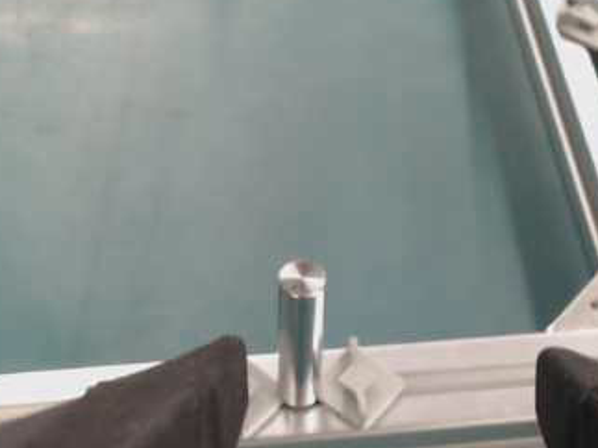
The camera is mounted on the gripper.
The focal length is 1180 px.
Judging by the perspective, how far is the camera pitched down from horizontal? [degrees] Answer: about 48 degrees
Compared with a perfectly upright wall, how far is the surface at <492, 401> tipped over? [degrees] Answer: about 86 degrees
